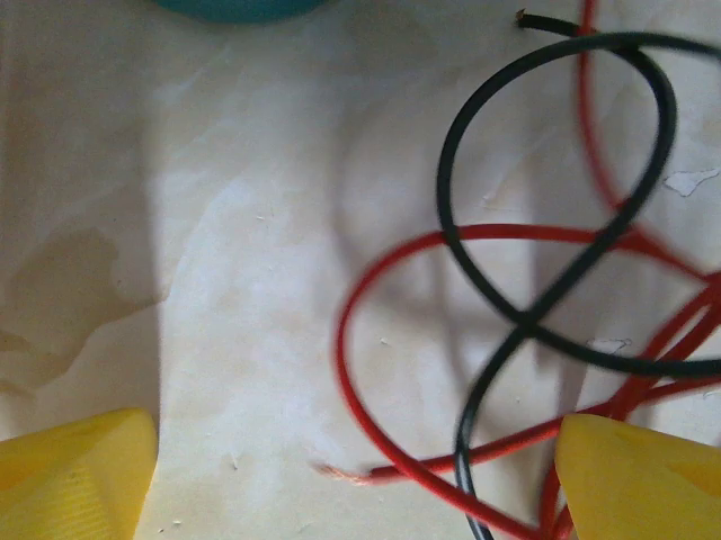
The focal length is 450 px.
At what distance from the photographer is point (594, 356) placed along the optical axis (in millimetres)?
104

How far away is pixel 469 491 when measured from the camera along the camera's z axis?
0.10m

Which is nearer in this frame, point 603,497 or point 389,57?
point 603,497

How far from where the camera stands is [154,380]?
0.320 feet

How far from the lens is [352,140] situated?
0.11m

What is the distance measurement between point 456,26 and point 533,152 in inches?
1.60

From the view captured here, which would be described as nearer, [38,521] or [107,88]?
[38,521]

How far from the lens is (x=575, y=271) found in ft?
0.36

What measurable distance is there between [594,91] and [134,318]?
0.13 m

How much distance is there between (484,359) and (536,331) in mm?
15

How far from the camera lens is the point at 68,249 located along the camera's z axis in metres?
0.10

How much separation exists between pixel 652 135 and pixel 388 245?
8.0cm

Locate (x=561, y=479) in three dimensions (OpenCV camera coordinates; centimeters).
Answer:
(4.5, 4.4, 9.4)

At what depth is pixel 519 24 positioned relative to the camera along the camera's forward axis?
0.398 ft

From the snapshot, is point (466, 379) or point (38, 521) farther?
point (466, 379)

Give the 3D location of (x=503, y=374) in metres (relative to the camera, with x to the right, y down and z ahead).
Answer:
(0.035, 0.024, 0.104)

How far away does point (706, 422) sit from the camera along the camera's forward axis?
106 mm
